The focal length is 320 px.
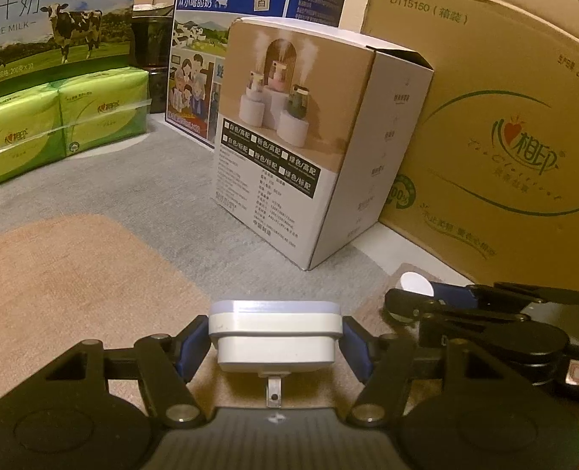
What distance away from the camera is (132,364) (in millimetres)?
86

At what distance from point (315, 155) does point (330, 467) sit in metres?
0.19

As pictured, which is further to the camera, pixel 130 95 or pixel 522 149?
pixel 130 95

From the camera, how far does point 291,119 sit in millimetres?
215

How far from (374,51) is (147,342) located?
0.19 metres

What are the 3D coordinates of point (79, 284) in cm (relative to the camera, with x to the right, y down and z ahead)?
(-15.7, 3.6, 19.9)

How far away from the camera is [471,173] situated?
0.26 metres

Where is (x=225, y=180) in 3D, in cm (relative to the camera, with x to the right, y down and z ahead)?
(-6.0, -5.2, 29.1)

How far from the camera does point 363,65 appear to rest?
166 mm

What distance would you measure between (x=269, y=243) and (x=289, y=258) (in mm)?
25

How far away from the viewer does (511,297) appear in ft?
0.58

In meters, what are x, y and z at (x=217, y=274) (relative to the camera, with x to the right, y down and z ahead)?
(-0.056, 0.031, 0.242)

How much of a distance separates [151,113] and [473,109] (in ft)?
1.56

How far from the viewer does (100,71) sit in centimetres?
34.6

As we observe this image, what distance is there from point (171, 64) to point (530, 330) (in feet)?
1.65

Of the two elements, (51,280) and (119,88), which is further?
(119,88)

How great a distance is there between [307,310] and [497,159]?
0.24m

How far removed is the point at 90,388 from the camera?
5.9 centimetres

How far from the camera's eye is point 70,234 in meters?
0.23

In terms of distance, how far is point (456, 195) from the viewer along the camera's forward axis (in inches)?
11.13

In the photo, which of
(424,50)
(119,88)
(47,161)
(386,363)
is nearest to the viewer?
(386,363)

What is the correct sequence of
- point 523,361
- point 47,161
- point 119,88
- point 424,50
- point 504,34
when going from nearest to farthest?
point 523,361 → point 504,34 → point 424,50 → point 47,161 → point 119,88

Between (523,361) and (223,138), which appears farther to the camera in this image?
(223,138)
